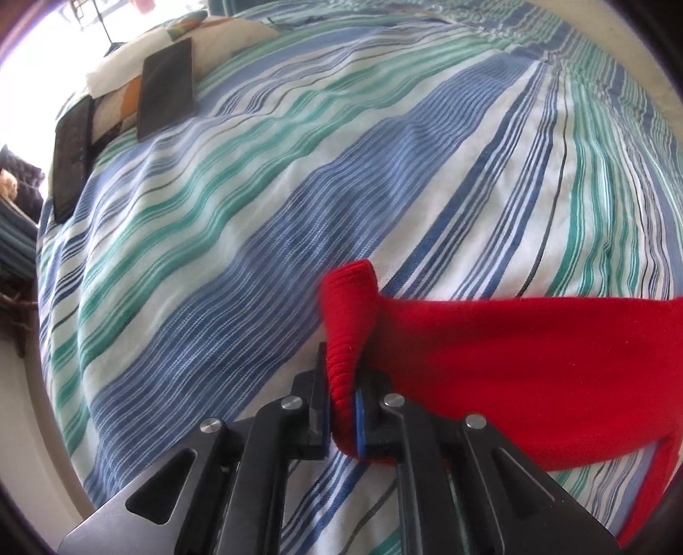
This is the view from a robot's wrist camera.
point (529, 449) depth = 67 mm
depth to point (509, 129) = 143 mm
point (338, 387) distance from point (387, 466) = 38 mm
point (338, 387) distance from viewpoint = 77 mm
